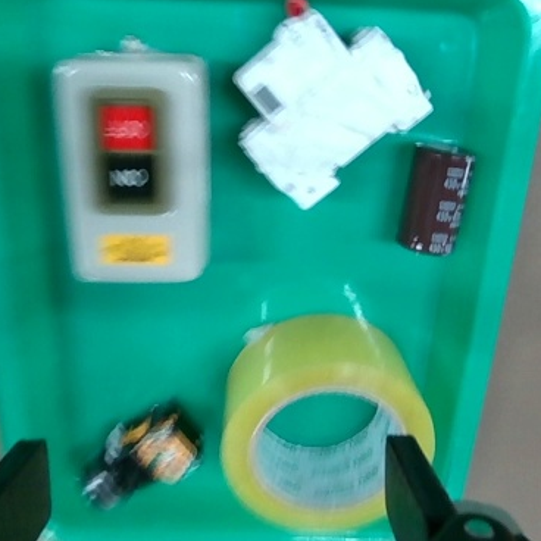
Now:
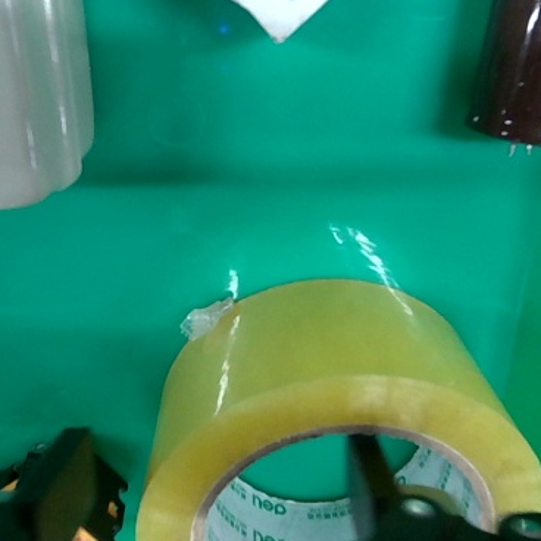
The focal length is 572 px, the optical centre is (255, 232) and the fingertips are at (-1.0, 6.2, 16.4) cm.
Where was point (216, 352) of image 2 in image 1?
[263, 350]
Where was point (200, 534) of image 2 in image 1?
[254, 445]
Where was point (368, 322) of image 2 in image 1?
[345, 335]
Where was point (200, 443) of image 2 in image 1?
[257, 395]
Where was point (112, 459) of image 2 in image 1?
[194, 415]
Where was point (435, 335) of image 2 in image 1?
[380, 344]
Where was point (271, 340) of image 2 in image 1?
[293, 344]
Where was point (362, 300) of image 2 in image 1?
[342, 324]
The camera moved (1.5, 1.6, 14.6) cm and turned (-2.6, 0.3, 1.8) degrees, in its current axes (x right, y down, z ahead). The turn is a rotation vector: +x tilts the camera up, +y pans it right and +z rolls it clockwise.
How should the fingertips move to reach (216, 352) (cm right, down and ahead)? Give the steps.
In image 1: (263, 350)
Lens distortion: small
With the camera's turn undone = (263, 350) rotated by (2.6, -0.3, -1.8) degrees = (263, 323)
Parallax in x = 263 - 216 = 47 px
Pixels from centre = 263 - 255 = 8 px
Depth = (focal length * move right - pixels from centre * move ahead) / parallax = (572 * 1.5 - 8 * 14.6) / 47 = (858 - 116.8) / 47 = 741.2 / 47 = 15.8 cm
Right of the camera = (x - centre x) * depth / focal length = (216 - 255) * 15.8 / 572 = -1.1 cm
Down from the camera = (y - centre y) * depth / focal length = (352 - 232) * 15.8 / 572 = 3.3 cm
From the fingertips = (right, down, depth) - fingertips = (-1.1, 3.3, 15.8) - (-1.0, 6.2, 16.4) = (-0.1, -2.9, -0.6) cm
Between the fingers? no
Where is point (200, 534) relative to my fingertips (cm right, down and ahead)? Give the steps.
In image 1: (254, 445)
Lens distortion: small
With the camera's turn undone = (254, 445) rotated by (2.6, -0.3, -1.8) degrees = (257, 416)
Parallax in y = 416 - 534 = -118 px
Pixels from centre = 416 - 232 = 184 px
Depth = (focal length * move down - pixels from centre * move ahead) / parallax = (572 * 1.6 - 184 * 14.6) / (-118) = (915.2 - 2686.4) / (-118) = -1771.2 / (-118) = 15.0 cm
Right of the camera = (x - centre x) * depth / focal length = (200 - 255) * 15.0 / 572 = -1.4 cm
Down from the camera = (y - centre y) * depth / focal length = (534 - 232) * 15.0 / 572 = 7.9 cm
From the fingertips = (right, down, depth) - fingertips = (-1.4, 7.9, 15.0) - (-1.0, 6.2, 16.4) = (-0.4, 1.7, -1.4) cm
Between the fingers? maybe
